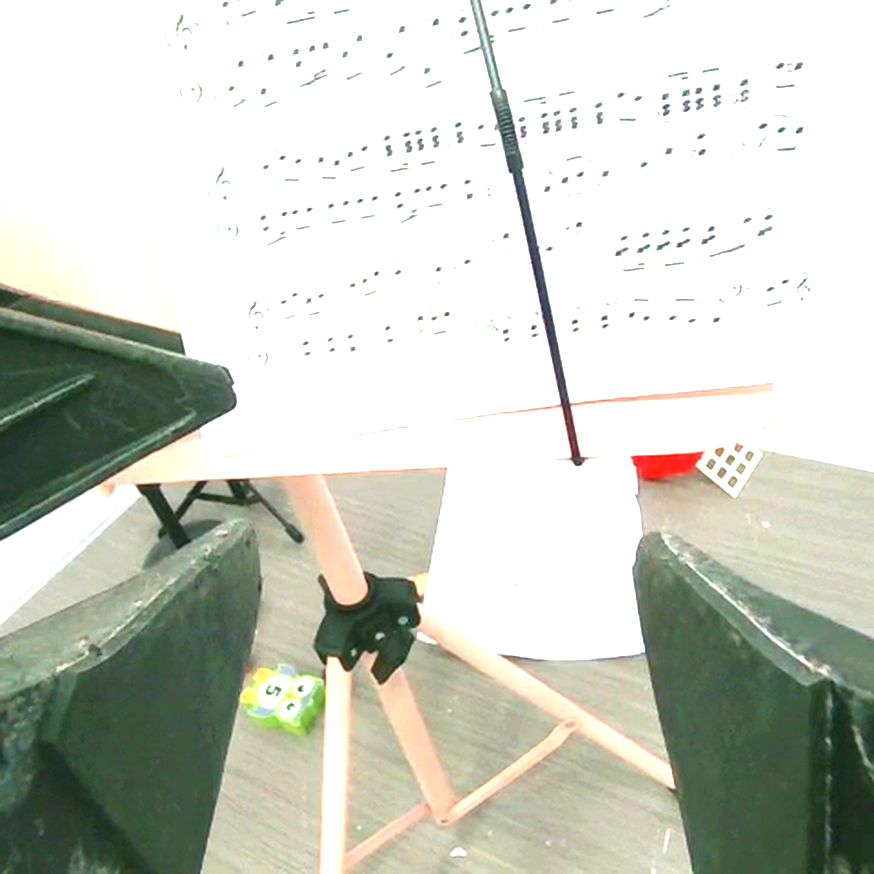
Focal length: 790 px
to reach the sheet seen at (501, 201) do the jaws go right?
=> Yes
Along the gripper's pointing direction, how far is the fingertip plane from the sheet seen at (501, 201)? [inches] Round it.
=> Moving straight along its axis, the tool tip reaches the level of the sheet seen at (501, 201) after 5 inches.
